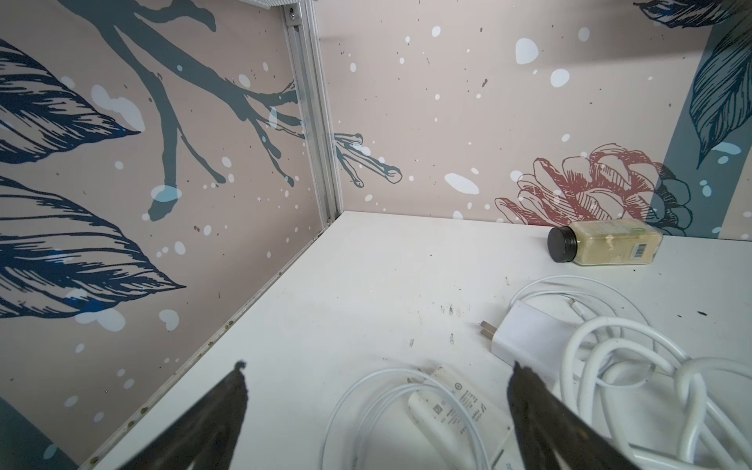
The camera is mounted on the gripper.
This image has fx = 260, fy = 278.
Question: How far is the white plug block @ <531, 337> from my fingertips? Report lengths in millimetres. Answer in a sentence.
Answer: Distance from the claw tips to the white plug block @ <531, 337> is estimated at 187 mm.

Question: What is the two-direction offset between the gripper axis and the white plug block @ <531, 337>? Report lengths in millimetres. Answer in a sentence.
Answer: To line the gripper up with the white plug block @ <531, 337> in its own frame, it should move 134 mm to the right and 87 mm down.

